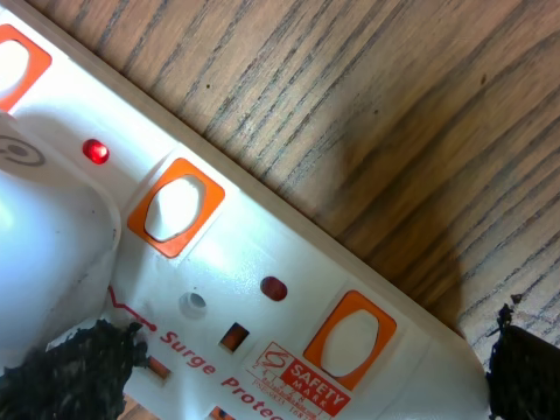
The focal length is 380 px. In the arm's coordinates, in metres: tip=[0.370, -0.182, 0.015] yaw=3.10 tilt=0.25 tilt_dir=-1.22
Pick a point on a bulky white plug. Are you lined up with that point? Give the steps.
Bulky white plug: at (7, 252)
Going straight down, the gripper lands at: (312, 347)
Error right in the image ≈ -0.049 m
Error up in the image ≈ 0.032 m
Image right, in the arm's axes = (cos(yaw), sin(yaw)) = (cos(3.10), sin(3.10)) = (-0.999, 0.042)
Image up, in the arm's axes = (-sin(yaw), cos(yaw)) = (-0.042, -0.999)
Move = error right × image right + error up × image up = -0.049 × (-0.999, 0.042) + 0.032 × (-0.042, -0.999) = (0.048, -0.034) m
New position = tip + move = (0.370, -0.182) + (0.048, -0.034) = (0.418, -0.216) m
Distance to move = √(0.048² + (-0.034)²) = 0.059 m
Lined up (within 0.02 m)? 0.059 ≥ 0.02, so no
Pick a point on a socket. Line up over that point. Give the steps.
Socket: at (245, 252)
Going straight down, the gripper lands at: (312, 347)
Error right in the image ≈ -0.017 m
Error up in the image ≈ 0.023 m
Image right, in the arm's axes = (cos(yaw), sin(yaw)) = (cos(3.10), sin(3.10)) = (-0.999, 0.042)
Image up, in the arm's axes = (-sin(yaw), cos(yaw)) = (-0.042, -0.999)
Move = error right × image right + error up × image up = -0.017 × (-0.999, 0.042) + 0.023 × (-0.042, -0.999) = (0.016, -0.024) m
New position = tip + move = (0.370, -0.182) + (0.016, -0.024) = (0.386, -0.206) m
Distance to move = √(0.016² + (-0.024)²) = 0.029 m
Lined up to begin with (within 0.02 m)? 0.029 ≥ 0.02, so no
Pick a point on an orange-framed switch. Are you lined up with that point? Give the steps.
Orange-framed switch: at (176, 207)
Going straight down, the gripper lands at: (312, 347)
Error right in the image ≈ -0.034 m
Error up in the image ≈ 0.034 m
Image right, in the arm's axes = (cos(yaw), sin(yaw)) = (cos(3.10), sin(3.10)) = (-0.999, 0.042)
Image up, in the arm's axes = (-sin(yaw), cos(yaw)) = (-0.042, -0.999)
Move = error right × image right + error up × image up = -0.034 × (-0.999, 0.042) + 0.034 × (-0.042, -0.999) = (0.033, -0.035) m
New position = tip + move = (0.370, -0.182) + (0.033, -0.035) = (0.403, -0.217) m
Distance to move = √(0.033² + (-0.035)²) = 0.048 m
Lined up (within 0.02 m)? 0.048 ≥ 0.02, so no
